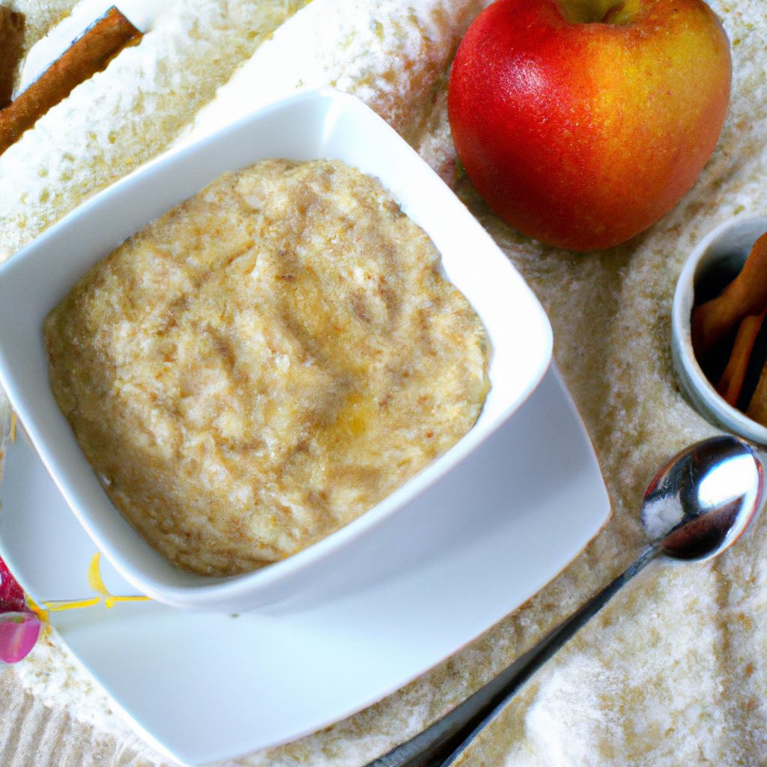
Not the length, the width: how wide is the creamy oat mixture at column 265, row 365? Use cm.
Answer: 10.7 centimeters
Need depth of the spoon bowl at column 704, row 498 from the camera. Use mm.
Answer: 315 millimeters
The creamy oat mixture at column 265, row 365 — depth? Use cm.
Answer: 27.5 centimeters
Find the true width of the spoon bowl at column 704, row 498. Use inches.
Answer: 1.2 inches
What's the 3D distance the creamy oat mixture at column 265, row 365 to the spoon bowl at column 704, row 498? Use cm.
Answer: 14.1 centimeters
